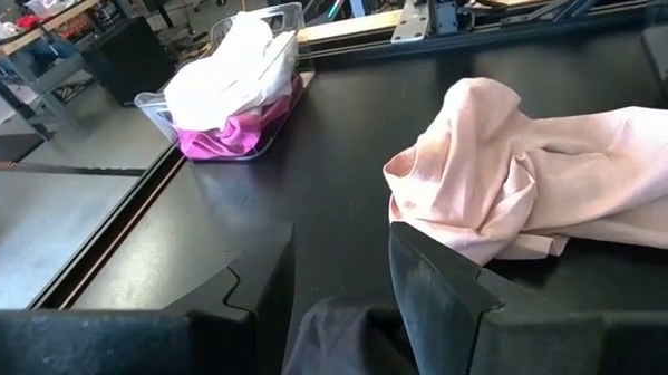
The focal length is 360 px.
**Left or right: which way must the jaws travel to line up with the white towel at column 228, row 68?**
left

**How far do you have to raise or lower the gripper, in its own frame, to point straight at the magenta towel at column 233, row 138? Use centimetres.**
down 5.7 cm

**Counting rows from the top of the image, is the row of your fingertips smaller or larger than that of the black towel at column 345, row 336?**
smaller

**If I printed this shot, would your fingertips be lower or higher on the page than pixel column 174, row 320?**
higher

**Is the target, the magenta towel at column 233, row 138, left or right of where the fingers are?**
left

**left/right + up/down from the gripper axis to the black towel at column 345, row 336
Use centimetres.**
right 0.7 cm / down 9.8 cm

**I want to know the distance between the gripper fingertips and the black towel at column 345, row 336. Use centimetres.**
11.7 cm

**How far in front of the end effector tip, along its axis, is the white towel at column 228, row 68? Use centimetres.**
36.5 cm

